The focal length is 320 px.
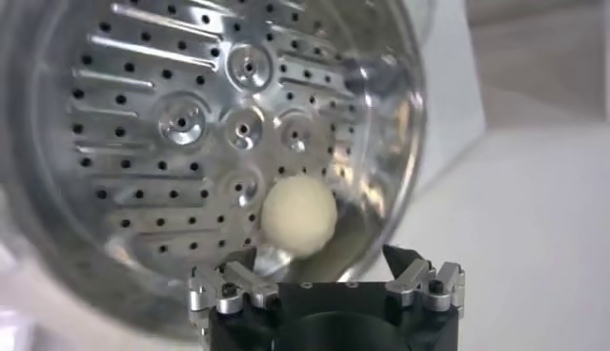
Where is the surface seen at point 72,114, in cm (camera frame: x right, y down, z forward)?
(-15.6, -4.3, 20.8)

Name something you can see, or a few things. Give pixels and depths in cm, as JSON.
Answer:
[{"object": "baozi", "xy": [299, 218], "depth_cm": 28.4}, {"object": "steamer", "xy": [182, 124], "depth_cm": 24.7}]

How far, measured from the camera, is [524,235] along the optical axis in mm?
476

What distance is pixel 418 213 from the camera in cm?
61.1

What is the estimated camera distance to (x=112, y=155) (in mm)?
226

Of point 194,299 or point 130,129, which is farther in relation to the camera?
point 130,129

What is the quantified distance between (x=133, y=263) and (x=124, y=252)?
0.012 metres

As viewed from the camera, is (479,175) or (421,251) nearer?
(421,251)

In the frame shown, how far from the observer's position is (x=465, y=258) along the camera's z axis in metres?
0.485

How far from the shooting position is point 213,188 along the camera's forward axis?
271mm

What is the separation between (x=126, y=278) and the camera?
0.232 m

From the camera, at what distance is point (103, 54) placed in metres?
0.211

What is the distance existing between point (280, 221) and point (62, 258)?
0.157 m

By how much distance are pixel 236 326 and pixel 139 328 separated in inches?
4.33

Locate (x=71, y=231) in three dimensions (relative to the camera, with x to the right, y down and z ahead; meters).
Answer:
(-0.162, 0.036, 0.214)

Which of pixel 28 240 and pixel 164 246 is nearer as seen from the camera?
pixel 28 240

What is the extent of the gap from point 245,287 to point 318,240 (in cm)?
13.9

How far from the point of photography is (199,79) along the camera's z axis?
0.247 meters
